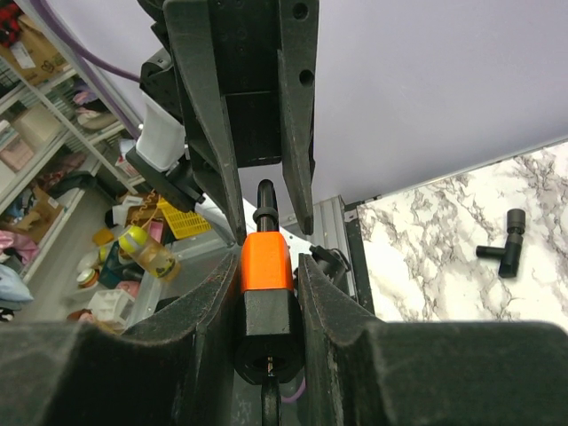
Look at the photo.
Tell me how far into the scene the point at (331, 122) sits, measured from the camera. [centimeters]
71.6 centimeters

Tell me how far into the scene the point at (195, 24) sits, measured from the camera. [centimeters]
16.9 centimeters

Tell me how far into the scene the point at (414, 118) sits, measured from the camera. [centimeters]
70.7 centimeters

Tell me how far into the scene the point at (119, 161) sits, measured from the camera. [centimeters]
237.3 centimeters

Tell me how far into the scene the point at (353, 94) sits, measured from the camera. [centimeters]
67.4 centimeters

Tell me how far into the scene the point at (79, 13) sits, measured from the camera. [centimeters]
58.0 centimeters

